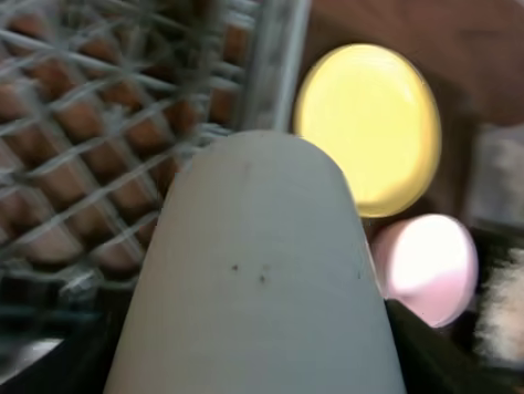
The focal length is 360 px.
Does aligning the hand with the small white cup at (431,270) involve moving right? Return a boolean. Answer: true
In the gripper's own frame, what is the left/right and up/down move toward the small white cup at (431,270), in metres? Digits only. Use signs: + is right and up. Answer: (0.221, -0.199)
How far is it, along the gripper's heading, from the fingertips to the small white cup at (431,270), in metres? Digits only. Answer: 0.277
